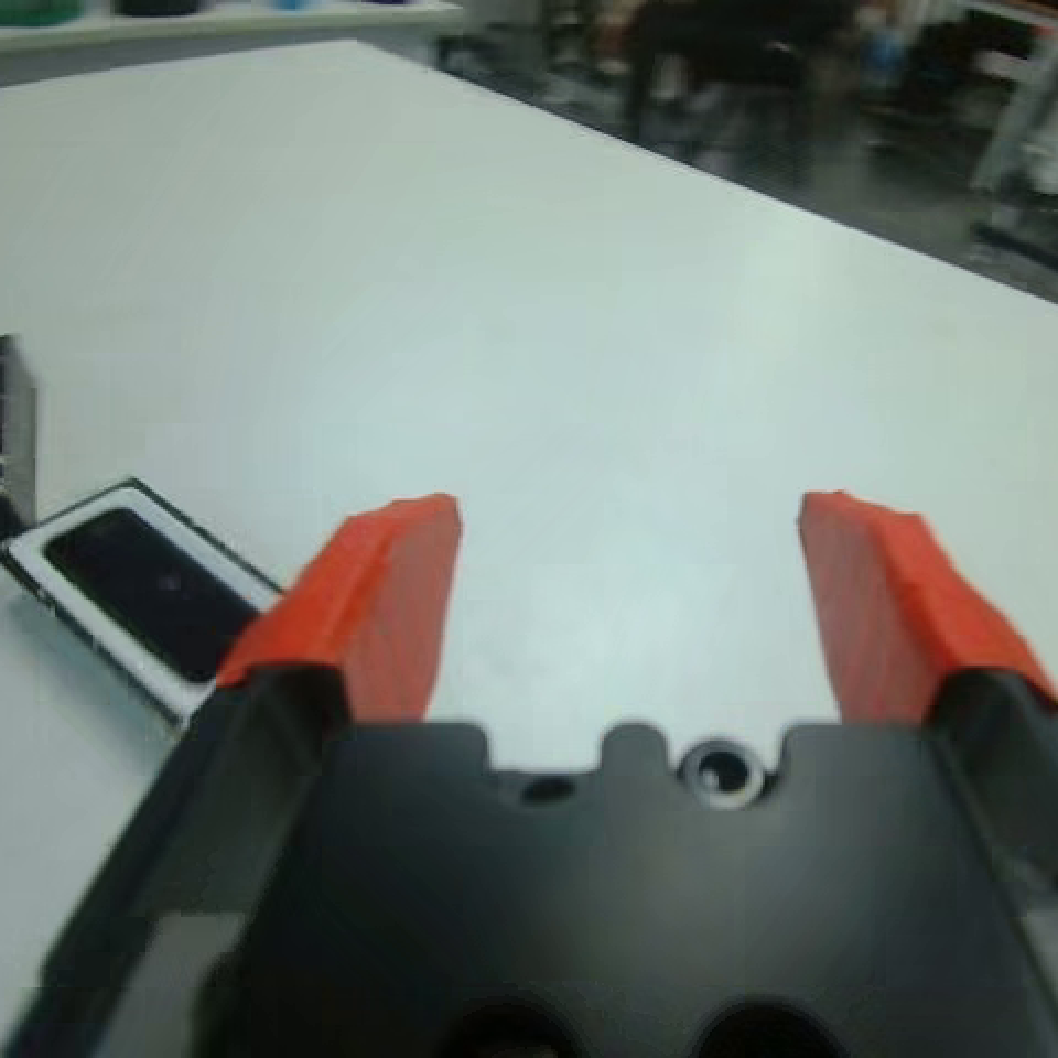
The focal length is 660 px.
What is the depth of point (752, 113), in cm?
238.1
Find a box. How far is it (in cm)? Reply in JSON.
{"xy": [49, 565], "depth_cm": 20.2}
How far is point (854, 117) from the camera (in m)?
2.896
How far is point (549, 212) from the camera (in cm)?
48.1
